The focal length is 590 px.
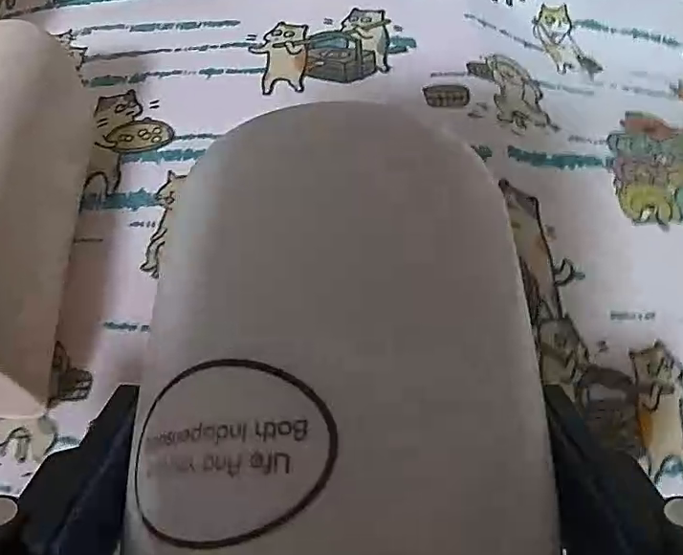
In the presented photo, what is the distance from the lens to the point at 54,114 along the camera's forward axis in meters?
0.15

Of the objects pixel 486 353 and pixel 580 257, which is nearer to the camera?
pixel 486 353

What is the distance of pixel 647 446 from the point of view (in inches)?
5.79

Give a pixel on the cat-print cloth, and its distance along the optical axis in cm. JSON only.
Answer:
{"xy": [676, 89], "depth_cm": 23.6}

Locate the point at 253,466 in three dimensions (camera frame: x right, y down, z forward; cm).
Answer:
(-1.1, 2.4, 7.3)

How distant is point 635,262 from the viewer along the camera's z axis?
0.17 meters

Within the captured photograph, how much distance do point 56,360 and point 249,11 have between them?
16.5cm

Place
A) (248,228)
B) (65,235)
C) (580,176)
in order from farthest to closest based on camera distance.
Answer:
(580,176) > (65,235) > (248,228)

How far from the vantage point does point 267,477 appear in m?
0.07

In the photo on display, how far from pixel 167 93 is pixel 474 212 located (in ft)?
0.52

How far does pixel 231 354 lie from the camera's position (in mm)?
83

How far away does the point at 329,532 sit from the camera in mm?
67

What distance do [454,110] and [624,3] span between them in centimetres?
12.6

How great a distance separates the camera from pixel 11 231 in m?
0.13

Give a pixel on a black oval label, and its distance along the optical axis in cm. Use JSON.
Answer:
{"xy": [245, 454], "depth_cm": 7.4}

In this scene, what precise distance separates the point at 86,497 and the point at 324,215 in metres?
0.06

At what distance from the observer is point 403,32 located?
8.86 inches

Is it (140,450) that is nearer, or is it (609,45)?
(140,450)

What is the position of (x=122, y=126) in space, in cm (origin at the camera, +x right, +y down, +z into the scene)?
(-8.3, -5.6, 20.6)
